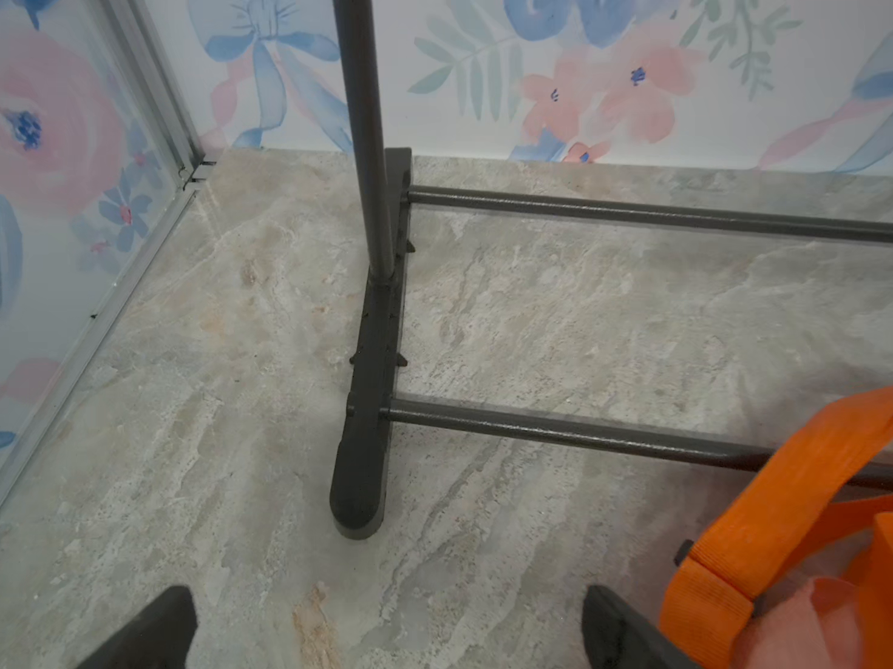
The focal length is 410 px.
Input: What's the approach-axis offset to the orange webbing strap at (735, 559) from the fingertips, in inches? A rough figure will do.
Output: Still 2 inches.
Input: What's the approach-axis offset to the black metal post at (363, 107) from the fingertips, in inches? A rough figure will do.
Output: Still 6 inches.
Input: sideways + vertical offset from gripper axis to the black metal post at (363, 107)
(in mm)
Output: The in-plane displacement from the gripper axis to the black metal post at (363, 107) amounts to 12 millimeters to the left and 105 millimeters up.
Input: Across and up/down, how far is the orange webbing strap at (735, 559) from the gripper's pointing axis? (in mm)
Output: It's 146 millimeters to the right and 55 millimeters down in the gripper's frame.
